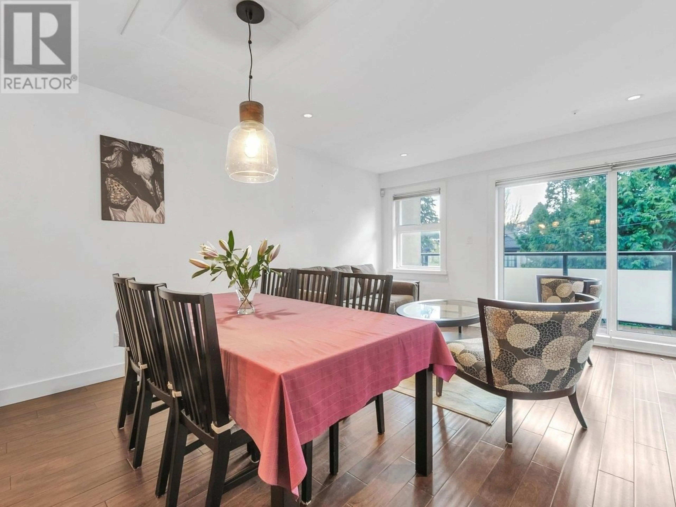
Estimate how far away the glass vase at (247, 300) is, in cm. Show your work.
Endpoints: (252, 282), (252, 314)
Actual span ≈ 19.2 cm
Span in the image = 314 - 282 = 32 px
Focal length ≈ 310 px
Distance from the camera = focal length · actual span / span in the image = 310 · 19.2 / 32 = 186.0 cm
